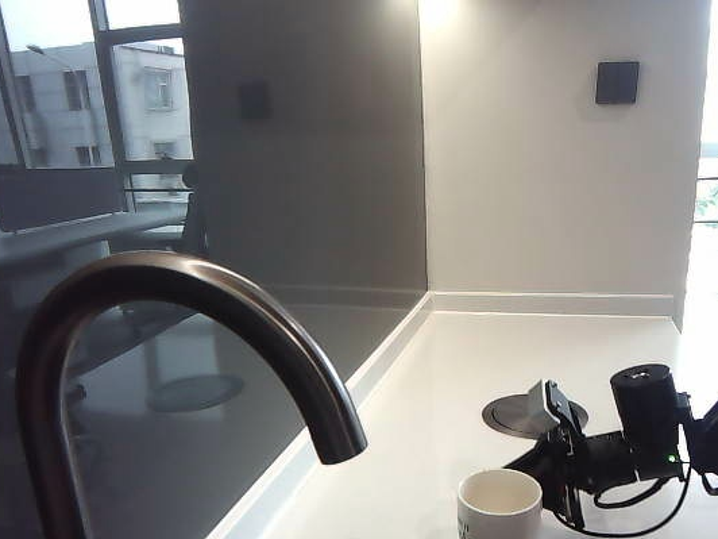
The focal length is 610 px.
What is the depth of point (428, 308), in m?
1.63
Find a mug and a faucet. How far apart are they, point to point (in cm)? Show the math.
Mug: at (500, 499), depth ≈ 66.2 cm
Faucet: at (190, 283), depth ≈ 28.4 cm
Gap in the image plane ≈ 28.0 cm
Depth gap = 66.2 - 28.4 = 37.8 cm
Straight-line distance = √(gap in the image plane² + depth gap²) = √(28.0² + 37.8²) = 47.0 cm
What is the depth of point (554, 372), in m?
1.21
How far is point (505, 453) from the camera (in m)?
0.90
